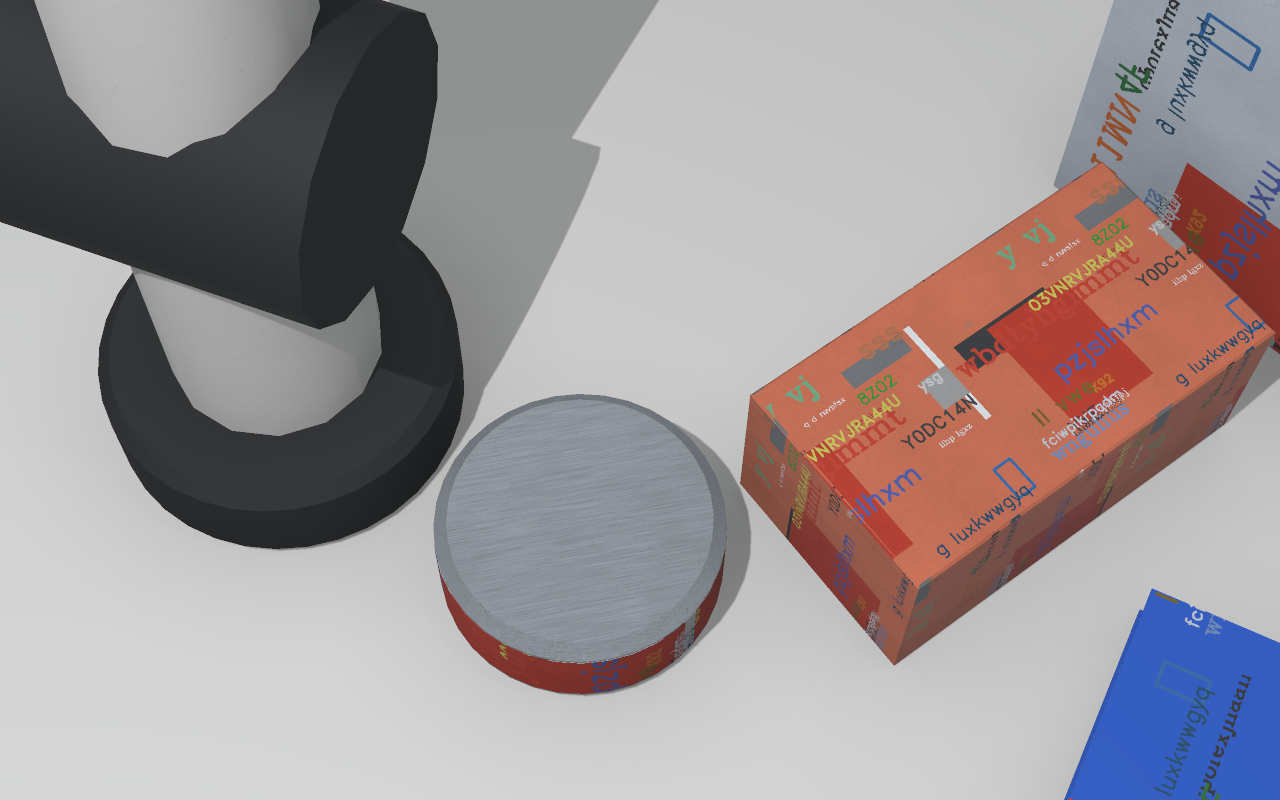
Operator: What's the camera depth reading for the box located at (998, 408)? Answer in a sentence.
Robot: From where the picture was taken, the box located at (998, 408) is about 58.7 cm away.
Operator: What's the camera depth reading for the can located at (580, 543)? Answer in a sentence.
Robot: From the viewpoint of this photo, the can located at (580, 543) is 59.3 cm away.
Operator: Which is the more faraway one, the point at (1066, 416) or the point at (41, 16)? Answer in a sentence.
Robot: Checking the point at (1066, 416) against the point at (41, 16), the farther from the camera turns out to be the point at (1066, 416).
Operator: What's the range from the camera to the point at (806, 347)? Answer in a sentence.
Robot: The camera sees the point at (806, 347) at a depth of 66.4 cm.
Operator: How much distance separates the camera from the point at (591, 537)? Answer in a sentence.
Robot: The point at (591, 537) is at a depth of 59.4 cm.
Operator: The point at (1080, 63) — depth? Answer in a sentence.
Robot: The distance from the camera to the point at (1080, 63) is 71.7 cm.
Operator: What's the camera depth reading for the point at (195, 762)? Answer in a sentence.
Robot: Relative to the camera, the point at (195, 762) sits at a depth of 59.8 cm.
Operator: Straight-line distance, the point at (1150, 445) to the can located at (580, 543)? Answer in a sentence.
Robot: Going straight from the point at (1150, 445) to the can located at (580, 543) covers 16.9 cm.
